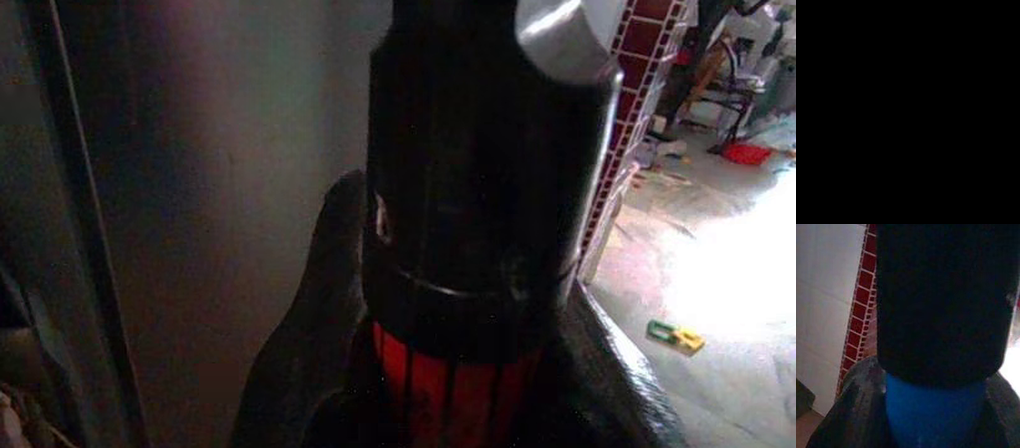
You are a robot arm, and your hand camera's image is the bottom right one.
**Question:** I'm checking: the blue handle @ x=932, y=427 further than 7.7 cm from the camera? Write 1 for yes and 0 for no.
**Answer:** 0

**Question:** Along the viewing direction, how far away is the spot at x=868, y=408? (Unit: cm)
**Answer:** 6.5 cm

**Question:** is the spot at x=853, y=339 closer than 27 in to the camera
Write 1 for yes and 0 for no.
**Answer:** 0

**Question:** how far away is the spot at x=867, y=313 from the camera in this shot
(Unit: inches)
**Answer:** 38.4 in

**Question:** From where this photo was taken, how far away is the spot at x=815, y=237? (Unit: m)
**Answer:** 1.003 m

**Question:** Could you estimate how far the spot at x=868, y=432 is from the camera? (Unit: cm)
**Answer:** 6.0 cm

